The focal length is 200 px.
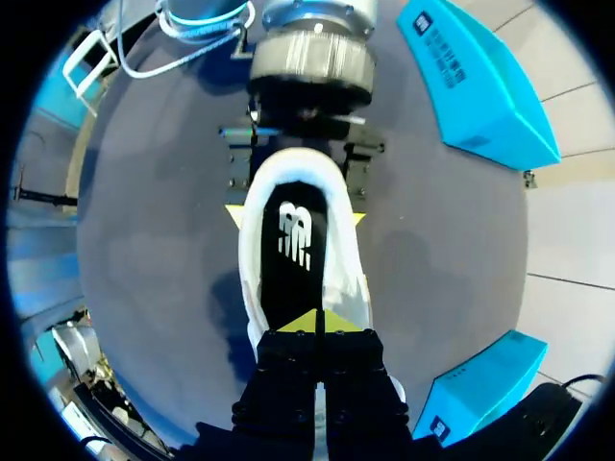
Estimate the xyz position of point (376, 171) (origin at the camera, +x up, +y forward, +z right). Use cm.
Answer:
(7.9, 23.1, 6.7)

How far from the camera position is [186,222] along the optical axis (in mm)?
196

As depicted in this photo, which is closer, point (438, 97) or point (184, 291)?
point (184, 291)

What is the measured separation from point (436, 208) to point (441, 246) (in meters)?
0.05

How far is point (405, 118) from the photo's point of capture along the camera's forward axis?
0.24 m

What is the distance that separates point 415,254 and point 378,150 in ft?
0.51

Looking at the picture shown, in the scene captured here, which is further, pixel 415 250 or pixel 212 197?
pixel 415 250

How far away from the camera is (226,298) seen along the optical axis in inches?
8.09

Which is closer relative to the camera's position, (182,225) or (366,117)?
(182,225)

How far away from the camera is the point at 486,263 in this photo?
0.890ft

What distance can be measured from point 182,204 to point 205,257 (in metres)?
0.07

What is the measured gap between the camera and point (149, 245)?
186 millimetres

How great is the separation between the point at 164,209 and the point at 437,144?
385 mm

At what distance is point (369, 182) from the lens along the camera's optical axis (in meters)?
0.23

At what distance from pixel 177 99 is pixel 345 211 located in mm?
291

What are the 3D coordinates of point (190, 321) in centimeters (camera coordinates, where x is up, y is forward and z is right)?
(-10.6, 19.7, -16.2)

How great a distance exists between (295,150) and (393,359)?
29.3cm

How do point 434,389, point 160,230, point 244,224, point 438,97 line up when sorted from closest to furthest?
point 244,224, point 160,230, point 438,97, point 434,389

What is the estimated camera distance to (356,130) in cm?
13.5

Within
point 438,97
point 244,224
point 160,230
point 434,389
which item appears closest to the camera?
point 244,224

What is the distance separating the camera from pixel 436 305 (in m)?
0.25

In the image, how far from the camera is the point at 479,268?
26.8cm

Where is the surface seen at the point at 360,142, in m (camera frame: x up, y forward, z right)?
(0.071, 0.140, 0.030)
